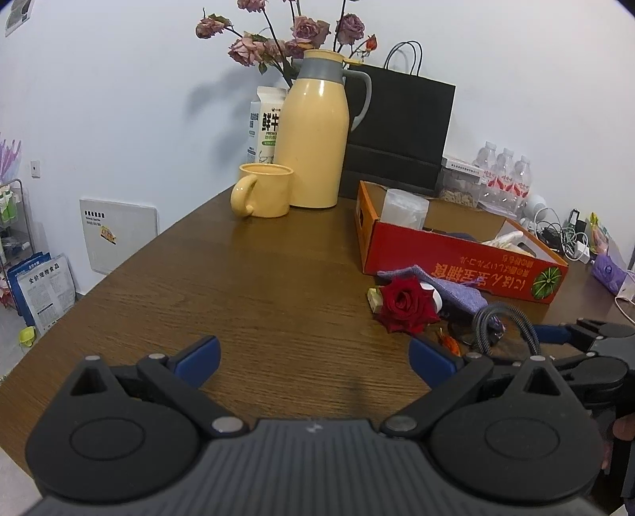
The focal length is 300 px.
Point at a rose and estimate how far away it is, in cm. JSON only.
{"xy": [408, 307], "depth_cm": 25.3}
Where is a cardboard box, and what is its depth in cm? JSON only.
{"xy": [387, 246], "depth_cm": 33.8}
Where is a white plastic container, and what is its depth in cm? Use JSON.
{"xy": [404, 208], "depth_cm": 41.3}
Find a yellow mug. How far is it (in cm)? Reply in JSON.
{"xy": [261, 192], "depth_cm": 46.3}
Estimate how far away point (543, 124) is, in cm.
60.9
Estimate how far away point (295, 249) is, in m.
0.40
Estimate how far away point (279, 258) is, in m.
0.37
